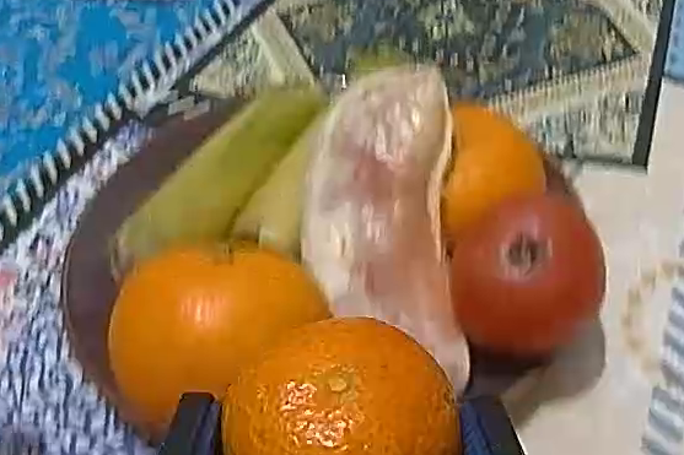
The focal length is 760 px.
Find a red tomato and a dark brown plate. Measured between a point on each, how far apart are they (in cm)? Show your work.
Red tomato: pixel (529, 271), depth ≈ 20.9 cm
Dark brown plate: pixel (86, 266), depth ≈ 28.0 cm
Offset in the image plane ≈ 14.9 cm
Depth offset = 28.0 - 20.9 = 7.1 cm
Total distance = √(offset in the image plane² + depth offset²) = √(14.9² + 7.1²) = 16.5 cm
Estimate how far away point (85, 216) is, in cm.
29.7
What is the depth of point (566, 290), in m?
0.21
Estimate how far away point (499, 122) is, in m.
0.26
